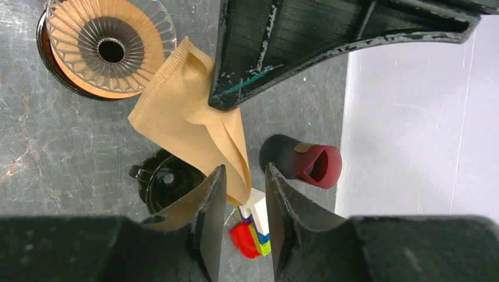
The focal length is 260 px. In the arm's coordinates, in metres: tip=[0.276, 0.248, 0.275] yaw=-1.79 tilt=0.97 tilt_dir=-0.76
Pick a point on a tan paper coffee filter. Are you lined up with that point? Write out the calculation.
Tan paper coffee filter: pixel (196, 131)
Spot straight below the gripper: (208, 159)
Error right in the picture: about -0.014 m
Error up in the picture: about 0.021 m
Picture right, in the arm's axes = (cos(yaw), sin(yaw)) = (cos(-1.79), sin(-1.79)) = (-0.217, -0.976)
Picture up, in the arm's axes = (-sin(yaw), cos(yaw)) = (0.976, -0.217)
Move = error right * picture right + error up * picture up = -0.014 * (-0.217, -0.976) + 0.021 * (0.976, -0.217) = (0.024, 0.009) m
Target = tip + move = (0.276, 0.248) + (0.024, 0.009) = (0.300, 0.257) m
Distance to move = sqrt(0.024^2 + 0.009^2) = 0.026 m
Lined up (within 0.02 m)? 0.026 >= 0.02, so no
